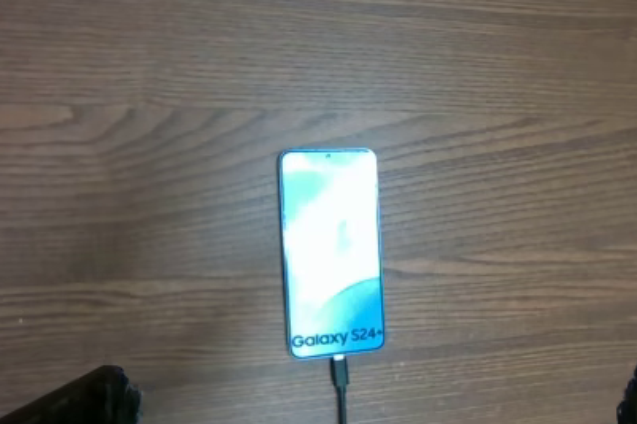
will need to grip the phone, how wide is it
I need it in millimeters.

74mm

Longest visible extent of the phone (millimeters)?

156mm

